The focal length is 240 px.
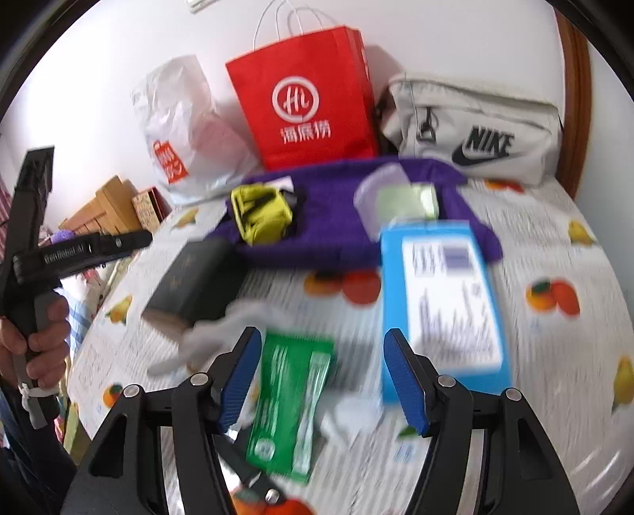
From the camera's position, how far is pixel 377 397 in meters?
0.17

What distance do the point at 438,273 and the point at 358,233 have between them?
0.15 metres

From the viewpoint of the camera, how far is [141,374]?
229mm

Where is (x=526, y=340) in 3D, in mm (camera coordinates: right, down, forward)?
(192, 66, 163)

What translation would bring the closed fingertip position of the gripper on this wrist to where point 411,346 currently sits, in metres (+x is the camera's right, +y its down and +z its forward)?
(0.055, 0.012, 0.013)

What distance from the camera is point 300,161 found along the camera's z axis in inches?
17.27

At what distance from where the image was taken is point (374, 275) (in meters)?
0.26

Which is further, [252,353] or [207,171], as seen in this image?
[207,171]

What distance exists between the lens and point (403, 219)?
26.0 cm

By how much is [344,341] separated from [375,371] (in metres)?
0.04

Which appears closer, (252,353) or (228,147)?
(252,353)

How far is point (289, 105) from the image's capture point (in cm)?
35.3

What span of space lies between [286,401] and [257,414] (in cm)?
3.0

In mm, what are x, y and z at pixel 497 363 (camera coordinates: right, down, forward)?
(111, 59, 117)

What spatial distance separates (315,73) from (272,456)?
48.9 centimetres

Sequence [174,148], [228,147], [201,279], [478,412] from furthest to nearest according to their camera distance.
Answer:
[228,147] > [174,148] > [201,279] > [478,412]

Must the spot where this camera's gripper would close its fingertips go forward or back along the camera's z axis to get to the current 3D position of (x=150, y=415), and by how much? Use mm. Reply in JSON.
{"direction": "back", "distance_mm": 74}

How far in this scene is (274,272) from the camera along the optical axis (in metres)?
0.29

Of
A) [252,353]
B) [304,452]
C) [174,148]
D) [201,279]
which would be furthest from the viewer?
[174,148]

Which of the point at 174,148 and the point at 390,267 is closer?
the point at 390,267

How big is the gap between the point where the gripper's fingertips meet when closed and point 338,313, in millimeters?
110

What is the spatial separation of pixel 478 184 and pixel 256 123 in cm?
41.7

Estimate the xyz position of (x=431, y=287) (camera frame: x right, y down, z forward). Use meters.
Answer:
(0.079, 0.013, 0.166)

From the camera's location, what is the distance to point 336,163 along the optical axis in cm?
38.8

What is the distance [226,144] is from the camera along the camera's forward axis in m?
0.41

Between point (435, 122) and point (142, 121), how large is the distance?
1.808 feet

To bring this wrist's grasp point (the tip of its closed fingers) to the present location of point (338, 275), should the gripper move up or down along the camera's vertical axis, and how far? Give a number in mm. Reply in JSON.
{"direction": "up", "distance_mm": 30}
